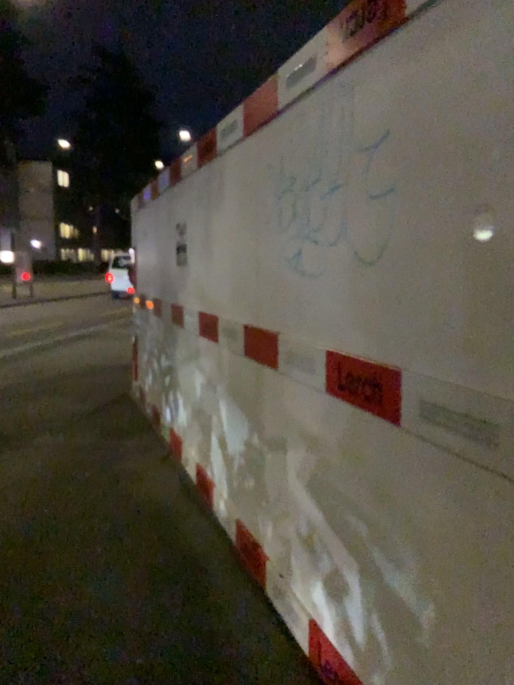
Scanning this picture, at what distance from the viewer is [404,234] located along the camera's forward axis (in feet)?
5.59

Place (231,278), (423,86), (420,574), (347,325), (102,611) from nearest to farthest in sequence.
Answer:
1. (423,86)
2. (420,574)
3. (347,325)
4. (102,611)
5. (231,278)

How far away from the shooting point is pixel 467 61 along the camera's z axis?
4.62ft

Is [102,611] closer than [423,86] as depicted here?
No

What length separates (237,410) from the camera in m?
3.40

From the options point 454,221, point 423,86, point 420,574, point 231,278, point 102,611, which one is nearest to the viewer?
point 454,221

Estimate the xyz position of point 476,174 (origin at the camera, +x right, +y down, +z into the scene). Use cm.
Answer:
(45, -35, 139)

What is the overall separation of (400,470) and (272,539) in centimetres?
127

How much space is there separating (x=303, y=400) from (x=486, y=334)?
1.16 m

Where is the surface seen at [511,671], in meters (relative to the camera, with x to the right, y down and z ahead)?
(0.51, 0.65, 1.36)

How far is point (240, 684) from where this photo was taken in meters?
2.29

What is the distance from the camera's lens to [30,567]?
311 cm

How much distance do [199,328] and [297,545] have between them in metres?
1.84

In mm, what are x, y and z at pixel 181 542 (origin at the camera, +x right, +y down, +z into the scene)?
(-381, 1001, 3394)

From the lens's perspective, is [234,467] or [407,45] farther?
[234,467]

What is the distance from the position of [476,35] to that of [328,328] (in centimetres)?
106

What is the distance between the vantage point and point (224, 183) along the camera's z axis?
3.49 meters

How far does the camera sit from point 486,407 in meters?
1.37

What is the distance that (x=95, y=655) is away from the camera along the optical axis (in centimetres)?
243

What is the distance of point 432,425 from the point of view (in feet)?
5.21

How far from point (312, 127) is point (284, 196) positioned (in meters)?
0.37

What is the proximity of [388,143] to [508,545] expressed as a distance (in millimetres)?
1023

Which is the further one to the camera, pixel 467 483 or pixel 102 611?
pixel 102 611
